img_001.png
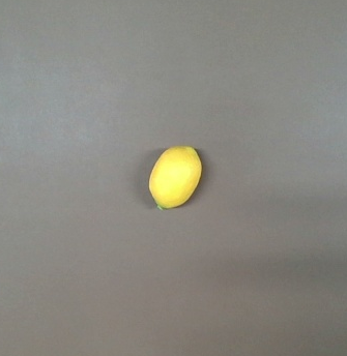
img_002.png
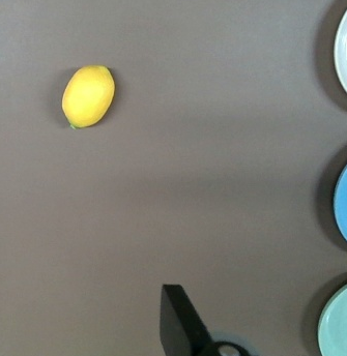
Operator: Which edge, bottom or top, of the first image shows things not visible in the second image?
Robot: top
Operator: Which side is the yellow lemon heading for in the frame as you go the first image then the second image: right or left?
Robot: left
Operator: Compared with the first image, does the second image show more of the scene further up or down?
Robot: down
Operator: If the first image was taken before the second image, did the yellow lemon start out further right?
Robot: yes
